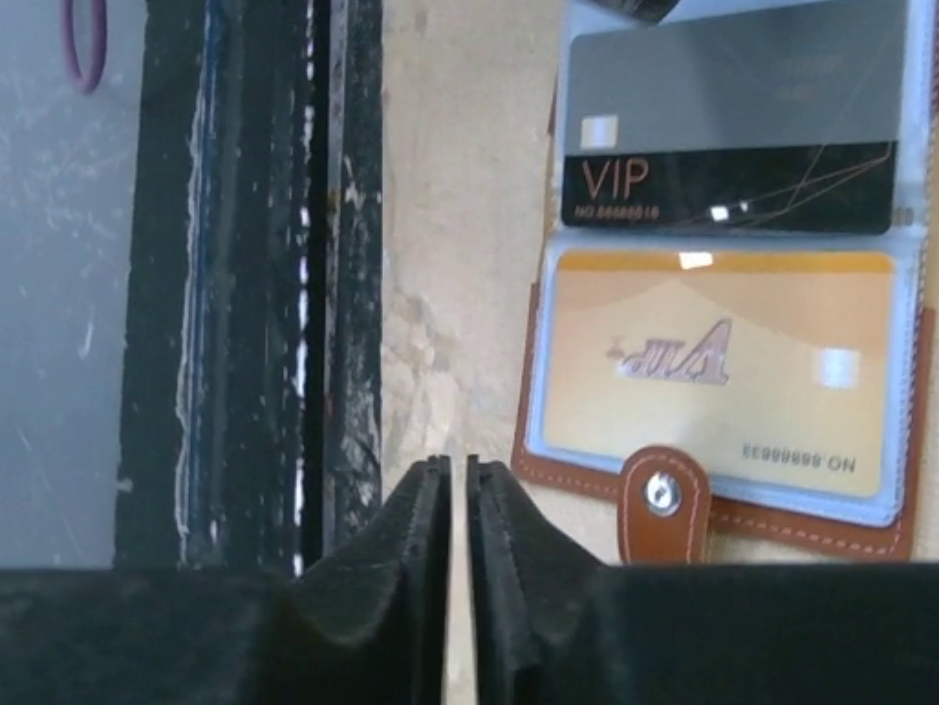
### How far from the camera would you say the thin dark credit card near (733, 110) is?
19.4 centimetres

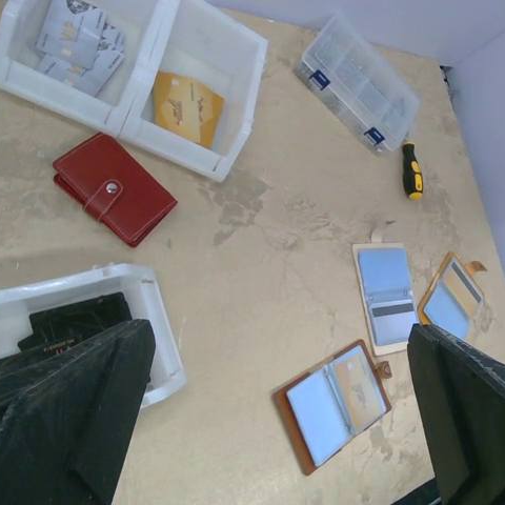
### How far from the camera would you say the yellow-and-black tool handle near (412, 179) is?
73.4 centimetres

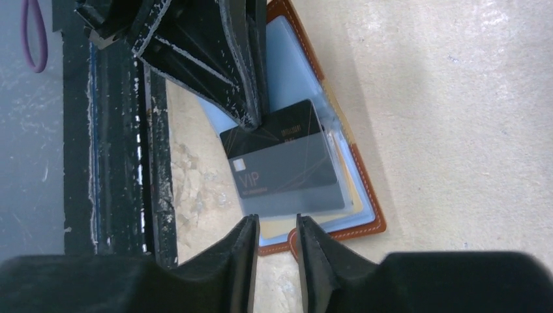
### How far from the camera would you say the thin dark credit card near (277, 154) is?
18.6 centimetres

